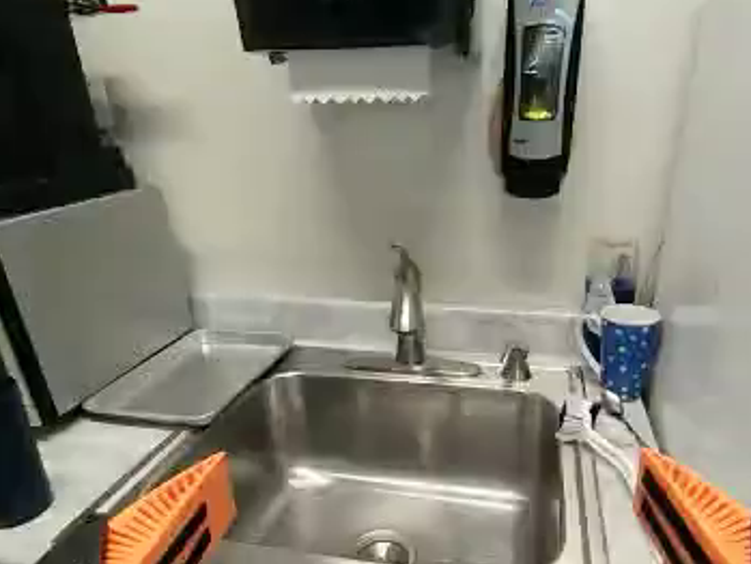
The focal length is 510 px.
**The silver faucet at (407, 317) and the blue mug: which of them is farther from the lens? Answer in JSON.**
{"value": "silver faucet"}

